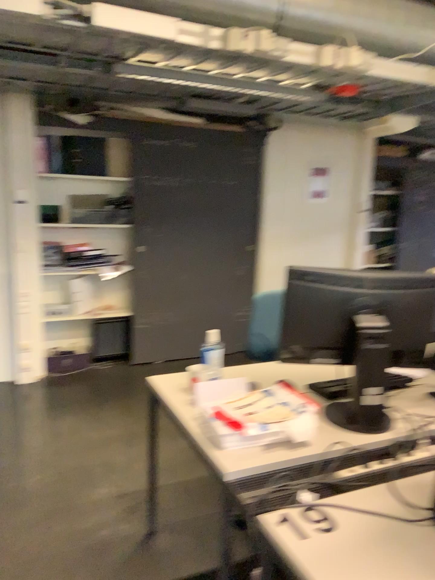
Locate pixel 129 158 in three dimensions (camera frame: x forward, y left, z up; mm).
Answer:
(4145, 768, 1116)

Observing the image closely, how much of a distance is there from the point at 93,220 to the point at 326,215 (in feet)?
7.63

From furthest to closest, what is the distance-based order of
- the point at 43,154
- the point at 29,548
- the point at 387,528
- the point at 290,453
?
the point at 43,154 > the point at 29,548 > the point at 290,453 > the point at 387,528

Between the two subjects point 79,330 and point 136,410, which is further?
point 79,330

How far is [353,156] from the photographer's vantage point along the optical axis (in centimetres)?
494

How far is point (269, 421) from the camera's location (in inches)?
61.5

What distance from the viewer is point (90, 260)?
4215mm

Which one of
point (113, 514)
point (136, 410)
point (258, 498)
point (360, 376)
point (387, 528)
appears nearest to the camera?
point (387, 528)

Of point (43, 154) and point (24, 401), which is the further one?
point (43, 154)

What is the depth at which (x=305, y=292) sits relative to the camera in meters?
1.68

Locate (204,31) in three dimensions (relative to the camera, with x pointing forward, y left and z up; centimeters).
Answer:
(203, 6, 108)

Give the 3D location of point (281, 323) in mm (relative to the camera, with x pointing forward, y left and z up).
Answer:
(1733, -225, -128)

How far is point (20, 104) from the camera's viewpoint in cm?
364

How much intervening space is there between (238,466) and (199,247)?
3.18 m

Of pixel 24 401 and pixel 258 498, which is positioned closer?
pixel 258 498

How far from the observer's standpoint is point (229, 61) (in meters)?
2.28

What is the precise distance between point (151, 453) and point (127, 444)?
796 mm

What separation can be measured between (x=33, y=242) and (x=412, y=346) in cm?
302

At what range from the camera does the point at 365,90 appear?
9.20 feet

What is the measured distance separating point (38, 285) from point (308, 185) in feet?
8.85

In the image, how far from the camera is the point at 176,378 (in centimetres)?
205

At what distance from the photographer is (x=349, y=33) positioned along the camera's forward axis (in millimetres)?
2525

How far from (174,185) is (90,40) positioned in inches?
85.6
